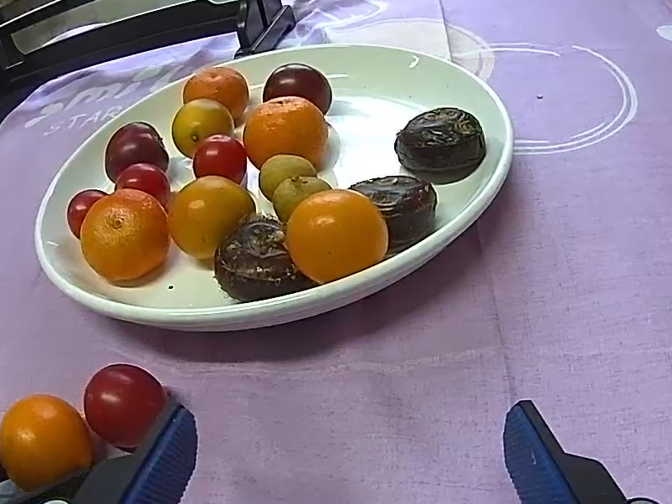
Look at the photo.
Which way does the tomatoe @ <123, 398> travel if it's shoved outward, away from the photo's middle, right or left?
left
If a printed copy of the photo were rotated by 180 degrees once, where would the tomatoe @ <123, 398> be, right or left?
right
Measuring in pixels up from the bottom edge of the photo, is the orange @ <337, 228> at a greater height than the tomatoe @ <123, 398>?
yes
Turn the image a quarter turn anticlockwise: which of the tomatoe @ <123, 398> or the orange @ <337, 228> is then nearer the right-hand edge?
the tomatoe
